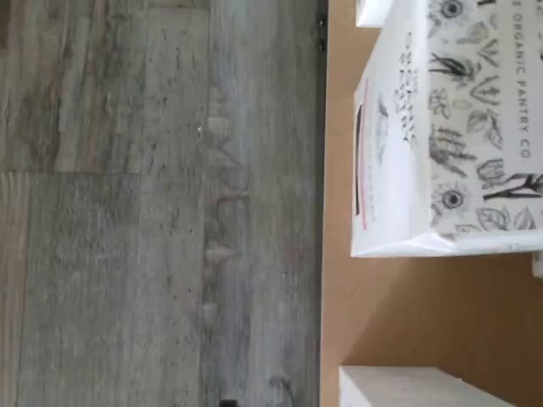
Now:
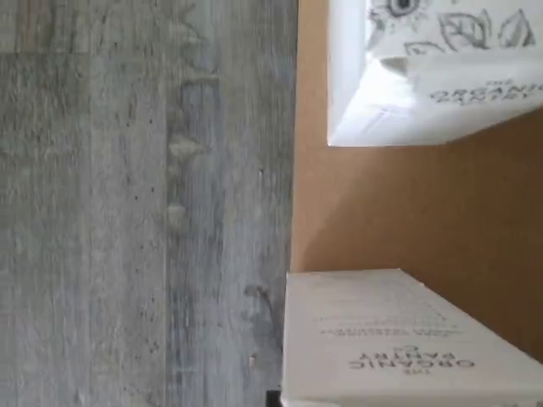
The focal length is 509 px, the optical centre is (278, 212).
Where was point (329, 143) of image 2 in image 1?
[352, 255]
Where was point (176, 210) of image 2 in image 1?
[209, 308]
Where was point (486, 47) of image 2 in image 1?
[507, 229]
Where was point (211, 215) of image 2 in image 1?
[241, 313]
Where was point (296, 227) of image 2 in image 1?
[325, 326]
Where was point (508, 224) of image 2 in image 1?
[500, 324]
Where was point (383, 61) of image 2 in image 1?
[441, 234]
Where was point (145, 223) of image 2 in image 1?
[182, 320]
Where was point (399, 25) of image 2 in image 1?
[451, 213]
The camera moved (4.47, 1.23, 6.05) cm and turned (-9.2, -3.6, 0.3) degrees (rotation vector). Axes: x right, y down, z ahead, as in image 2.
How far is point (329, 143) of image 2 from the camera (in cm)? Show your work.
Match in image 1: (352, 255)
Lens distortion: small
With the camera's turn undone = (352, 255) rotated by (9.2, 3.6, -0.3) degrees = (385, 173)
Shift in x = 385 − 329 = 56 px
Pixels from centre = 385 − 278 = 107 px
Depth = (focal length × move right − pixels from centre × move ahead) ÷ shift = (509 × 4.47 − 107 × 6.05) ÷ 56 = (2275.23 − 647.35) ÷ 56 = 1627.88 ÷ 56 = 29.1 cm
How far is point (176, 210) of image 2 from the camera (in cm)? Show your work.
Match in image 1: (209, 308)
Lens distortion: small
With the camera's turn undone = (209, 308) rotated by (9.2, 3.6, -0.3) degrees = (243, 225)
Shift in x = 243 − 176 = 67 px
Pixels from centre = 243 − 278 = -35 px
Depth = (focal length × move right − pixels from centre × move ahead) ÷ shift = (509 × 4.47 − (-35) × 6.05) ÷ 67 = (2275.23 − (-211.75)) ÷ 67 = 2486.98 ÷ 67 = 37.1 cm
